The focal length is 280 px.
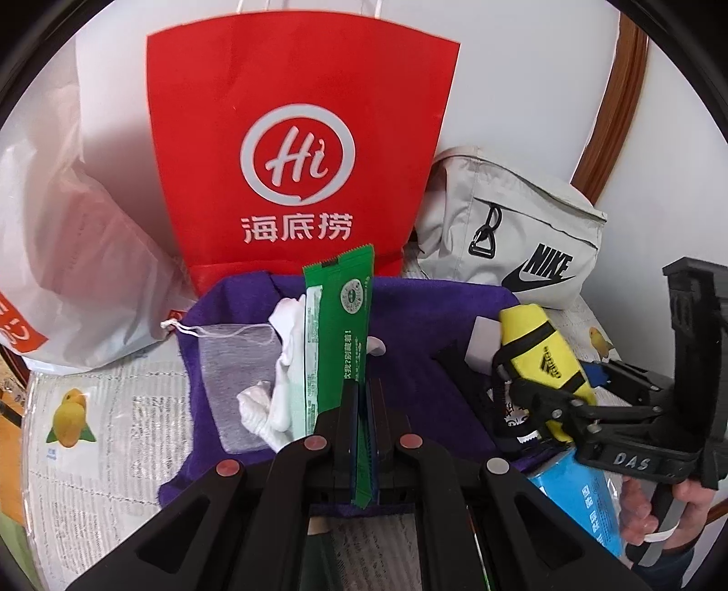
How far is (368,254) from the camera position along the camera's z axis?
4.83 inches

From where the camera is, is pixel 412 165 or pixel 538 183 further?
pixel 538 183

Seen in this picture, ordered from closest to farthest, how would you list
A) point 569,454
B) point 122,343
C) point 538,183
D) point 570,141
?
point 569,454, point 122,343, point 538,183, point 570,141

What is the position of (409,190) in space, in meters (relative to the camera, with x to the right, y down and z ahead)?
(0.043, -0.108, 0.222)

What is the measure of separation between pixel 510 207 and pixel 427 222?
102 millimetres

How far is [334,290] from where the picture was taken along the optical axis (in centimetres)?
12.7

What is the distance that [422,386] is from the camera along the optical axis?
250 mm

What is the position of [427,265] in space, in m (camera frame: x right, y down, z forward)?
(0.086, -0.065, 0.345)

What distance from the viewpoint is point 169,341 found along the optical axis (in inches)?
9.20

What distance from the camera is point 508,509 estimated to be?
48mm

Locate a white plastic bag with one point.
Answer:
(69, 254)

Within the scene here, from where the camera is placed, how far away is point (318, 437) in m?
0.08

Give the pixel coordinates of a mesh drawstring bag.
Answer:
[236, 363]

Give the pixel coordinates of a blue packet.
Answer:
(587, 500)

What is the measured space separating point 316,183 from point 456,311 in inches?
8.10

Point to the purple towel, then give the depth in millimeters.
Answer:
(432,318), 302 millimeters

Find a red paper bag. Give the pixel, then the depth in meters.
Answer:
(295, 149), 0.171 meters

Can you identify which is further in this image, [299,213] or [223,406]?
[299,213]

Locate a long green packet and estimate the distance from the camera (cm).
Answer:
(338, 327), 12.5 cm

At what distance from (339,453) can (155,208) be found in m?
0.34

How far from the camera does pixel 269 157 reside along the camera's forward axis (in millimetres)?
172

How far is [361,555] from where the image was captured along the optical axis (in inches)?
5.96

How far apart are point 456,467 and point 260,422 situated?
147mm
